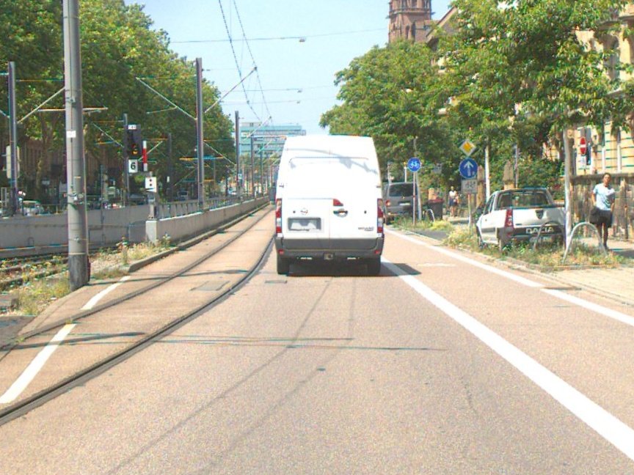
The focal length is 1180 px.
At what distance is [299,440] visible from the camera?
7.41m

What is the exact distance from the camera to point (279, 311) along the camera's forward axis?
1550 centimetres

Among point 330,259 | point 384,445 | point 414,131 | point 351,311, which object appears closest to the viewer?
point 384,445

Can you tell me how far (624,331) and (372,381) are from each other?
15.2 feet

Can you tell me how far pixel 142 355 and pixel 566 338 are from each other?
4.48m

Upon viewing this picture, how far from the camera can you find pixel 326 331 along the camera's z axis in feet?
43.2

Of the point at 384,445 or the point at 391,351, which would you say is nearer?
the point at 384,445

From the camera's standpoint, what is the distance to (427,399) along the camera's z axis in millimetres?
8874

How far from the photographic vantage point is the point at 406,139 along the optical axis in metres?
55.8

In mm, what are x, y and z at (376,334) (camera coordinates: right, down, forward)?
(649, 1003, 12950)

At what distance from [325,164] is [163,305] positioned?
5.65 metres

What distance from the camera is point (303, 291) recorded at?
18.9 m

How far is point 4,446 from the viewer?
7.14 m

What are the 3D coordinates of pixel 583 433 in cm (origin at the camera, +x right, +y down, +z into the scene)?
(169, 118, 753)

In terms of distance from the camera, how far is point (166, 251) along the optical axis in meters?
31.5

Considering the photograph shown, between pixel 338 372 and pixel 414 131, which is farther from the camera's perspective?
pixel 414 131

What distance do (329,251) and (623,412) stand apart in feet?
42.9

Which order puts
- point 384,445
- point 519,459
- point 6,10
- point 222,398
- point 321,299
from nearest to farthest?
1. point 519,459
2. point 384,445
3. point 222,398
4. point 321,299
5. point 6,10

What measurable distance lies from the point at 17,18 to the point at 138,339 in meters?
53.8

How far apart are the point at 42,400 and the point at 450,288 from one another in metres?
11.5

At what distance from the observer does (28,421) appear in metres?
7.93

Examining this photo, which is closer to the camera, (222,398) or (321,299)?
(222,398)

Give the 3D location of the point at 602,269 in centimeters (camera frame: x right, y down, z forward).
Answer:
(541, 58, 2250)
